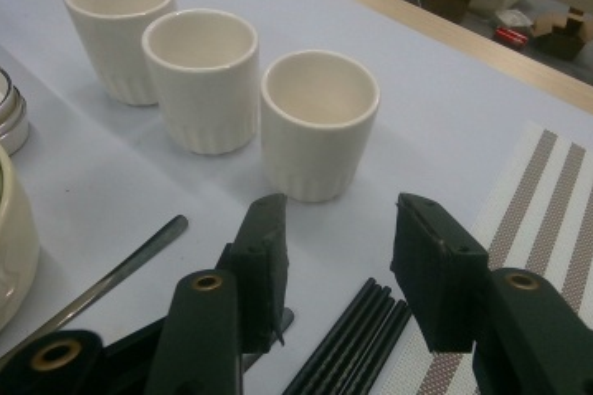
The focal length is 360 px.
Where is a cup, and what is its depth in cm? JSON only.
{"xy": [319, 90], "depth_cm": 21.5}
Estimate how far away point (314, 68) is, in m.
0.206
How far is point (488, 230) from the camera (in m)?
0.226
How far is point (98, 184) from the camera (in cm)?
21.6
